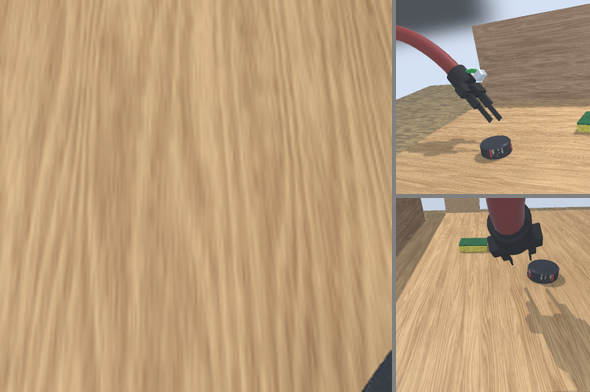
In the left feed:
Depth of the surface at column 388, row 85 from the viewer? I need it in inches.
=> I'd say 11.8in.
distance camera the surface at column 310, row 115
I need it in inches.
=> It's 11.1in away.
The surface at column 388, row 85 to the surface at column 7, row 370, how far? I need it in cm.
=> 16.0cm
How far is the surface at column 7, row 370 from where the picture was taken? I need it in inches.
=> Around 8.1in.
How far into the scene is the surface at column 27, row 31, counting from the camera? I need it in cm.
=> About 28.1cm from the camera.
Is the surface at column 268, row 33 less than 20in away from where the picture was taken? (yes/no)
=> Yes
